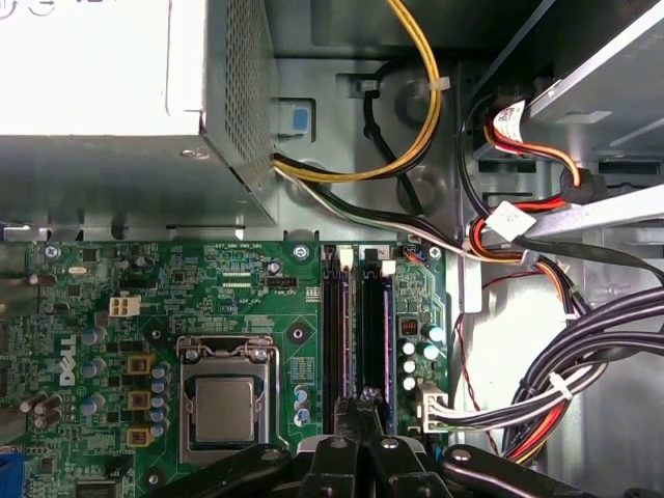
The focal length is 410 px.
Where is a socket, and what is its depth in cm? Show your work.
Location: (225, 406)
Edge pixels: (179, 400), (279, 398)
Size in pixels = √((279 - 179)² + (400 - 398)²) = 100 px
Physical size ≈ 5.1 cm
Distance = focal length · physical size / size in pixels = 410 · 5.1 / 100 = 20.9 cm
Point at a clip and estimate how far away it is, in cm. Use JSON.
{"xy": [386, 267], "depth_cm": 20.3}
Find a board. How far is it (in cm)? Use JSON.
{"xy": [208, 291], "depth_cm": 22.0}
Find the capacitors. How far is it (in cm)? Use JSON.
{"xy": [432, 352], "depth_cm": 21.4}
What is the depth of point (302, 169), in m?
0.206
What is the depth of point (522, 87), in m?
0.166
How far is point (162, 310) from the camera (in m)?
0.219
